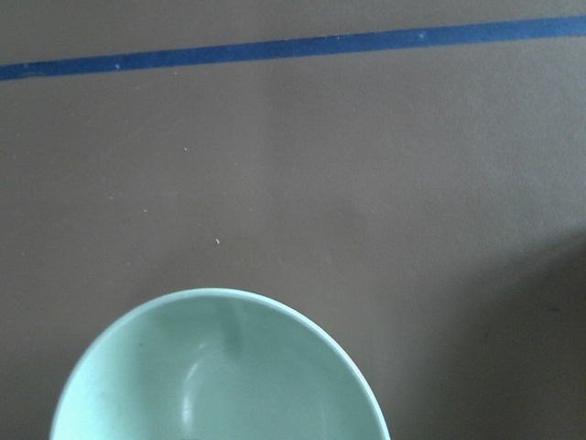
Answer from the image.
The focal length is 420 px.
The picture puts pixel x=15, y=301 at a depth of 240 millimetres.
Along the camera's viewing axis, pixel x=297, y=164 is 223 millimetres out.
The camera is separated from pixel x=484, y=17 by 215 millimetres.
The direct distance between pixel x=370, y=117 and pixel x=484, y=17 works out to 76 millimetres.
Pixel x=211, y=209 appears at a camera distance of 228 millimetres.
